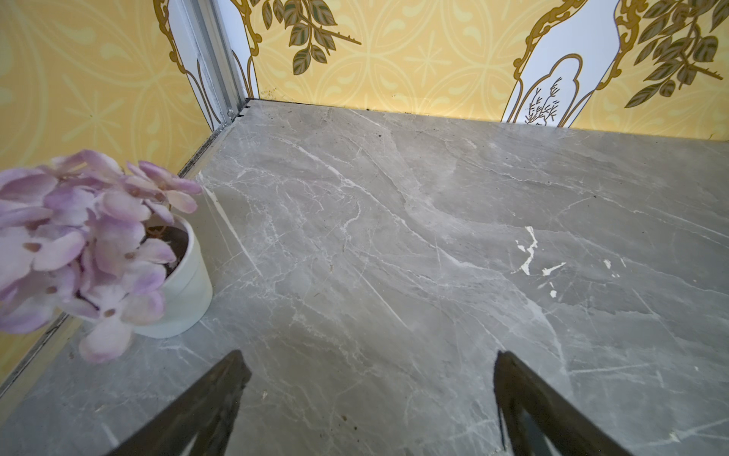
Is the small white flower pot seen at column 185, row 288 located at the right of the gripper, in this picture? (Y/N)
N.

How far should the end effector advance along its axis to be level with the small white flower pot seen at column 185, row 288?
Roughly 6.2 cm.

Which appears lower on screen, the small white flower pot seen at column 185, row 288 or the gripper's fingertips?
The gripper's fingertips.

